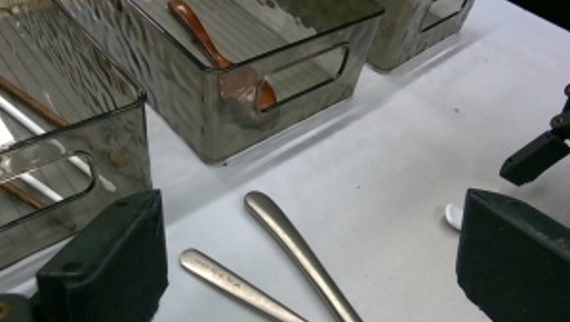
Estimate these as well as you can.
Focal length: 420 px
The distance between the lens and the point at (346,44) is 11.3 inches.
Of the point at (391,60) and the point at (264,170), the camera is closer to the point at (264,170).
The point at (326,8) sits 13.4 inches from the camera.
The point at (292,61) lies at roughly 10.2 inches from the camera.
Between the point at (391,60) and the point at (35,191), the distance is 11.7 inches.
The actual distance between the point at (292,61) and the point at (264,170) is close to 2.9 inches.
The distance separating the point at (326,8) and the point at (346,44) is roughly 2.7 inches.
